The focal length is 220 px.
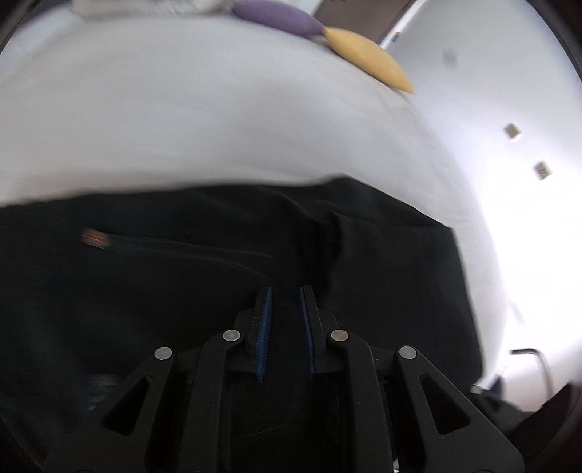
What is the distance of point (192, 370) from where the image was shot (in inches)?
2.54

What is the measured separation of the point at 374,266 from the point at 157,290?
17.9 centimetres

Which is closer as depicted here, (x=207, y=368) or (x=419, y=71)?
(x=207, y=368)

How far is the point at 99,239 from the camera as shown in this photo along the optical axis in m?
0.121

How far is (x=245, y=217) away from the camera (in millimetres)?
178

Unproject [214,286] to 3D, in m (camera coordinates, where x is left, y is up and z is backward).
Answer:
(0.046, -0.032, -0.139)

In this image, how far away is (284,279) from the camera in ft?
0.518

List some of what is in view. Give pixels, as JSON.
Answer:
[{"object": "white bed", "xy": [182, 109]}]

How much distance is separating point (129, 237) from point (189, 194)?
0.194 feet

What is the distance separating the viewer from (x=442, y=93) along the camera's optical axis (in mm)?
1335

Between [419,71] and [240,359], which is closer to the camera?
[240,359]

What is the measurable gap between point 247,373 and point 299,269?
0.103m

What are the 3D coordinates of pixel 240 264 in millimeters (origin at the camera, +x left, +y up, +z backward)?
(31, -18, -153)

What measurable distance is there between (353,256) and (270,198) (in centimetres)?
8.8

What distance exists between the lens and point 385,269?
0.205 meters

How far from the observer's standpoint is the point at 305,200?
0.711 ft

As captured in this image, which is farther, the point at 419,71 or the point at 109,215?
the point at 419,71

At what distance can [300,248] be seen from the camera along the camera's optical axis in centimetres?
17.7
